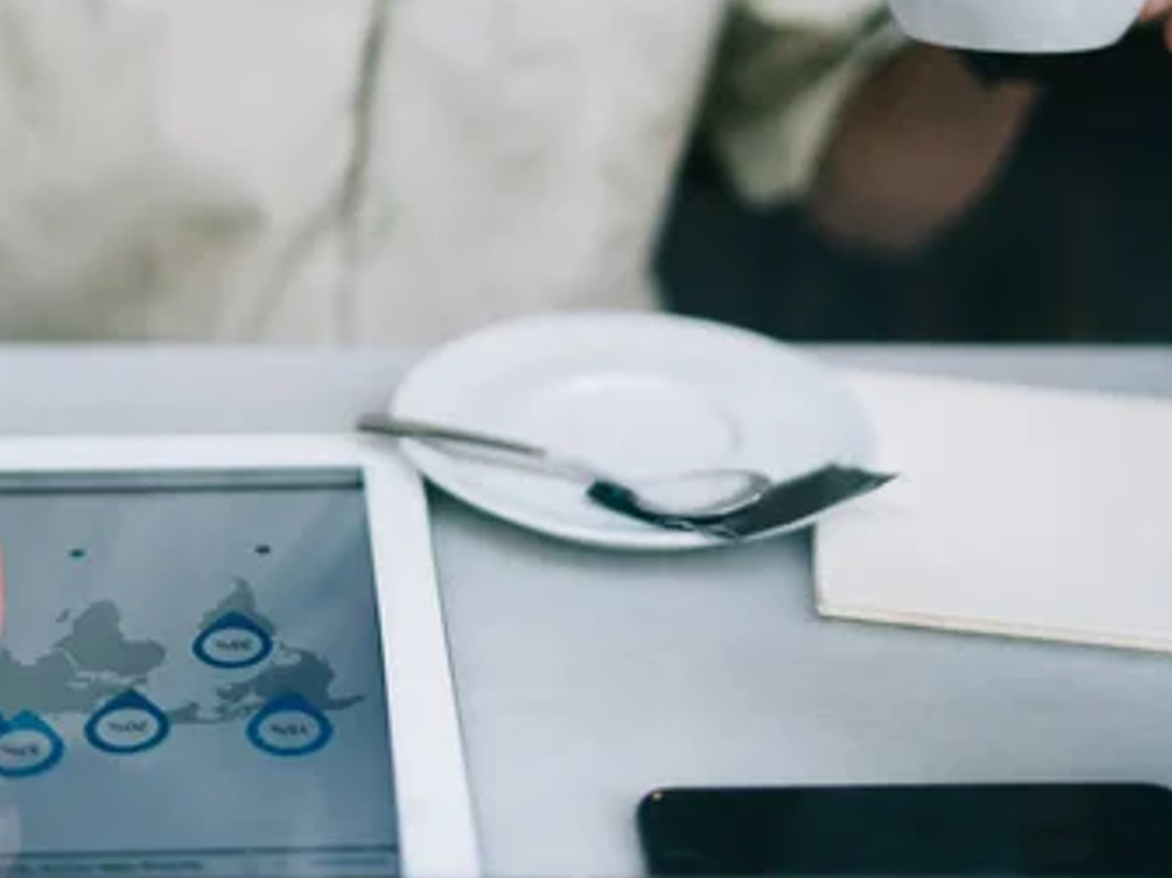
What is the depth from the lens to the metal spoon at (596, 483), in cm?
56.1
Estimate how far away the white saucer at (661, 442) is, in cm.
60.2
